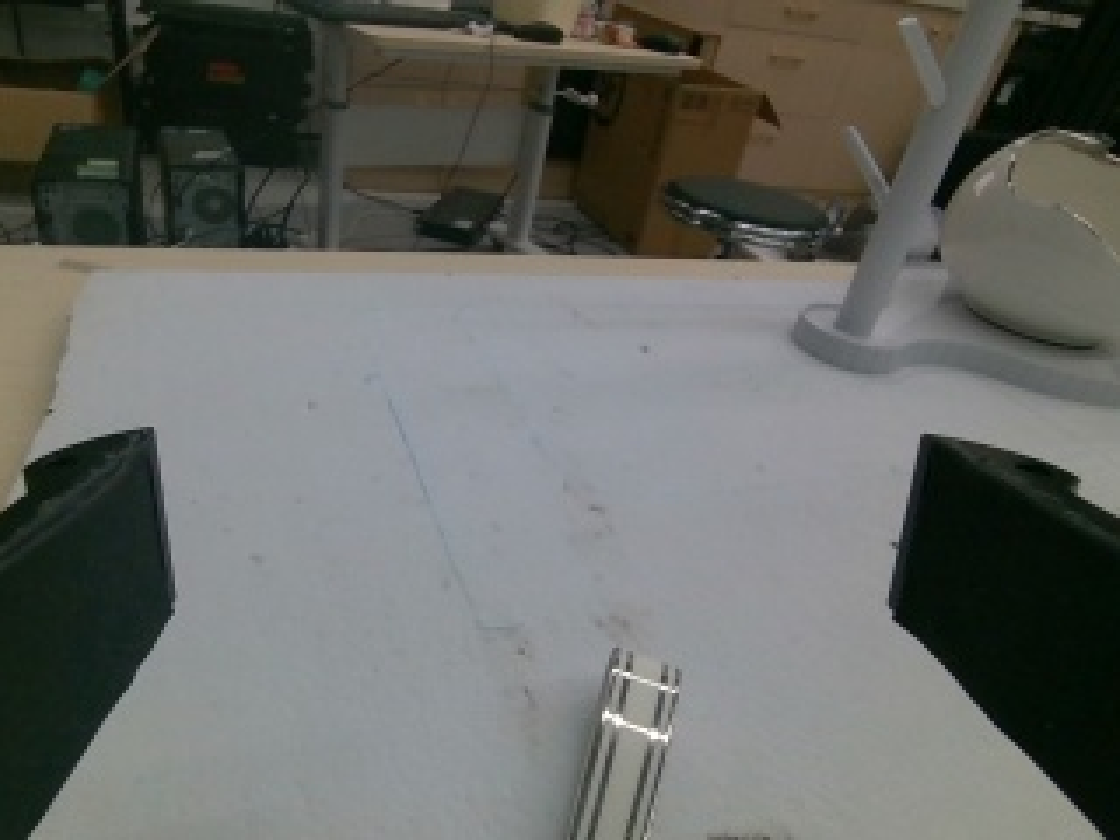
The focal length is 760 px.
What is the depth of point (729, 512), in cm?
28.5
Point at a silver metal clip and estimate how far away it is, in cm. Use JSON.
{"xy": [631, 736], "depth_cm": 17.2}
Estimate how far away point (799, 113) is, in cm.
295.2
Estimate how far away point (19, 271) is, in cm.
42.3
